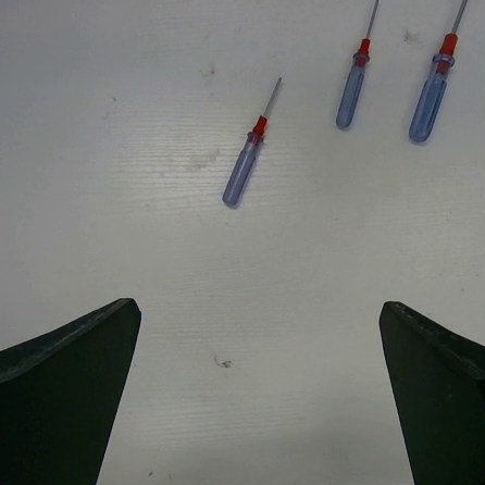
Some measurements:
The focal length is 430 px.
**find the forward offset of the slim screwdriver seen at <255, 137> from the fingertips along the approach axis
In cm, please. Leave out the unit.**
25.1

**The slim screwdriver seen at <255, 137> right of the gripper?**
no

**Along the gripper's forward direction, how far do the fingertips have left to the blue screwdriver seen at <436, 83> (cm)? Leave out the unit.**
29.2

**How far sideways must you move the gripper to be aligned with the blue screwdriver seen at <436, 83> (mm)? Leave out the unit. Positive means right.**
154

